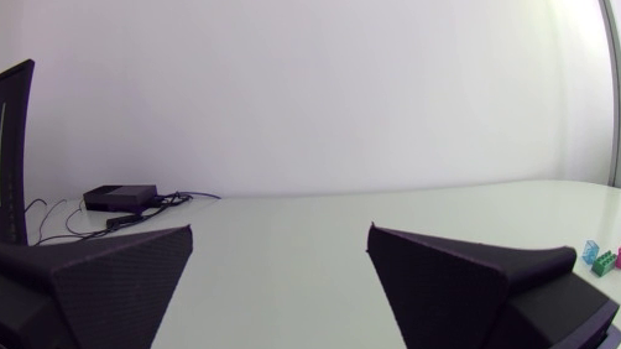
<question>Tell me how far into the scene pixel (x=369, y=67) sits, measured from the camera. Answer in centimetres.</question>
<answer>Approximately 72.8 centimetres.</answer>
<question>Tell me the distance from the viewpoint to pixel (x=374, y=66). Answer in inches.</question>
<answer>Approximately 28.6 inches.</answer>
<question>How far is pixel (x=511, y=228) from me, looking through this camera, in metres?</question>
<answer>Approximately 0.483 metres.</answer>
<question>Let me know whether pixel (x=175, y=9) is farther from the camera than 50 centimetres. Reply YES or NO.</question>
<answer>YES.</answer>
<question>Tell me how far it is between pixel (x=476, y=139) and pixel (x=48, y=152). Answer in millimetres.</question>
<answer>Approximately 1624 millimetres.</answer>
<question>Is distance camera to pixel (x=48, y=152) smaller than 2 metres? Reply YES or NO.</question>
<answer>YES.</answer>
